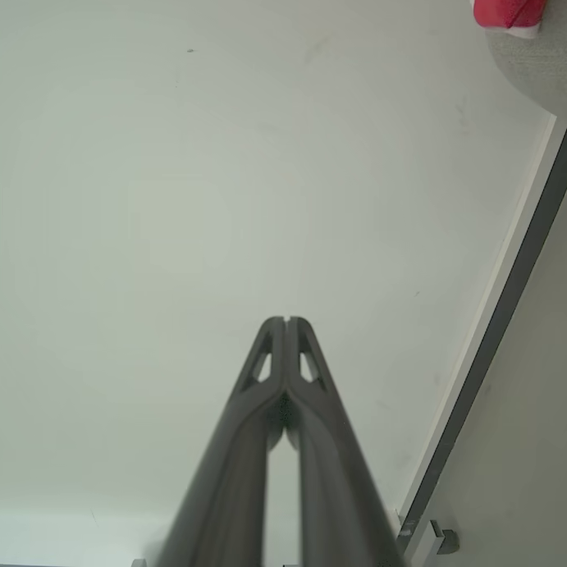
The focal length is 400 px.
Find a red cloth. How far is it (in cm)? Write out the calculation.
Pixel: (516, 14)
Edges: (474, 2), (545, 2)
Size in the image = 545 − 474 = 71 px
Actual size ≈ 4.2 cm
Depth = focal length × actual size / size in the image = 400 × 4.2 / 71 = 23.7 cm
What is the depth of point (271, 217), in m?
0.628
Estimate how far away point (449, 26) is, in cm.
51.0
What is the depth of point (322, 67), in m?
0.526
